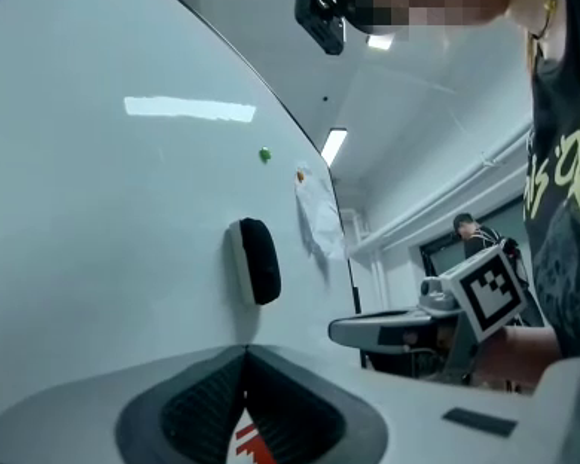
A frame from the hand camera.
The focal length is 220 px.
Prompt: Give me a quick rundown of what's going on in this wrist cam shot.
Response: The camera looks at a glossy white board with a black and white eraser stuck on it, plus small magnets and a piece of white paper or similar thin sheet. On the right, someone in a dark printed top is close to the camera near a device with a black and white square marker. Another person in a dark cap is in the background, and dark gripper fingers show at the bottom.

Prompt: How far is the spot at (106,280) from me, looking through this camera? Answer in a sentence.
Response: The photo places the spot at (106,280) at a depth of 14.2 cm.

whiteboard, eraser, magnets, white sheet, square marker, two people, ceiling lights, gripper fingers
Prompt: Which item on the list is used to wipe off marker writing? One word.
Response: Eraser

